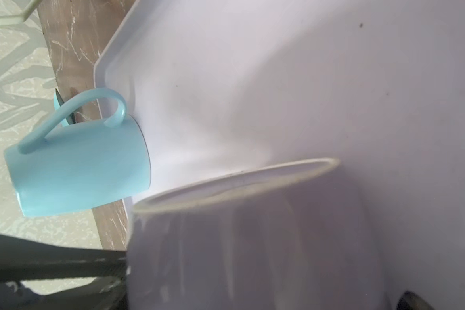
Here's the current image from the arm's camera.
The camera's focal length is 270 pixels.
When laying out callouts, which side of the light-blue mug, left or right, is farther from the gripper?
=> left
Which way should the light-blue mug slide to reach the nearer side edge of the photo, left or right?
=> left
